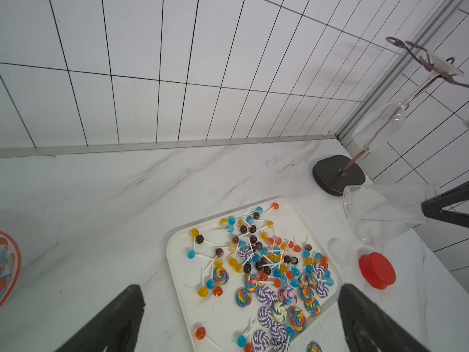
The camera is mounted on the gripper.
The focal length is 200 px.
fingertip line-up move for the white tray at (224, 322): left 0.8 inches, then down 8.8 inches
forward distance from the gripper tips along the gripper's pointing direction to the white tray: 4.5 inches
